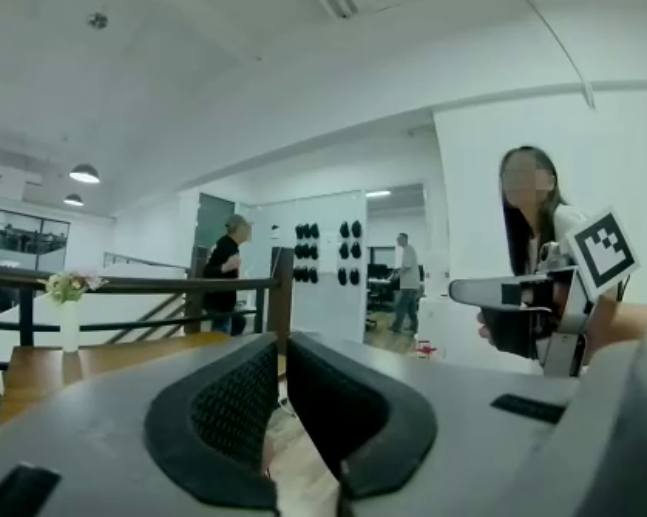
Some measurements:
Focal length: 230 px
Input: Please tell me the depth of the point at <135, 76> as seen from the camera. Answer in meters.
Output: about 1.81 m
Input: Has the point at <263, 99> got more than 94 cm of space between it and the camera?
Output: yes
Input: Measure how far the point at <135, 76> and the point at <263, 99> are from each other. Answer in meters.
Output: about 1.95 m
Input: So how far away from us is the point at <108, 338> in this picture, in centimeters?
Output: about 168 cm
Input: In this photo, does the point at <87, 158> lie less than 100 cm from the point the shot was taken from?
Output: no
